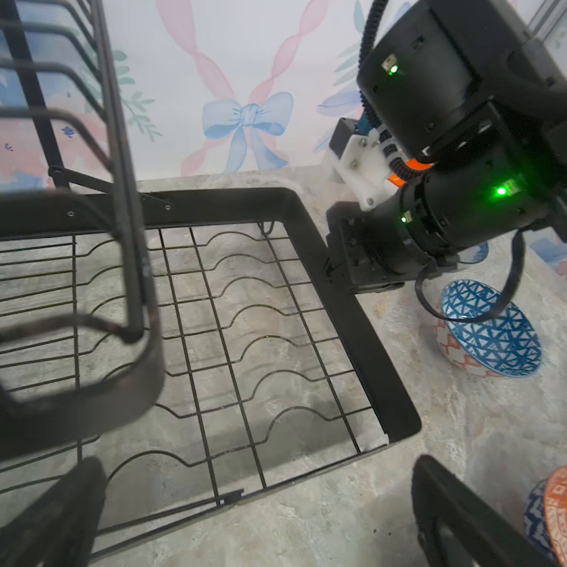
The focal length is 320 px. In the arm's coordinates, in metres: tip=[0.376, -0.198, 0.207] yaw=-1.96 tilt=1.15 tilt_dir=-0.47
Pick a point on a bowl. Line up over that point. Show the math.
Bowl: at (494, 349)
Spot straight below the gripper: (208, 531)
Gap right in the image ≈ 0.328 m
Gap up in the image ≈ 0.169 m
Image right, in the arm's axes = (cos(yaw), sin(yaw)) = (cos(-1.96), sin(-1.96)) = (-0.379, -0.925)
Image up, in the arm's axes = (-sin(yaw), cos(yaw)) = (0.925, -0.379)
Move = gap right × image right + gap up × image up = 0.328 × (-0.379, -0.925) + 0.169 × (0.925, -0.379) = (0.032, -0.367) m
Goal = tip + move = (0.376, -0.198) + (0.032, -0.367) = (0.408, -0.565) m
Distance to move = √(0.032² + (-0.367)²) = 0.368 m
Lined up before moving (within 0.02 m)? 0.368 ≥ 0.02, so no
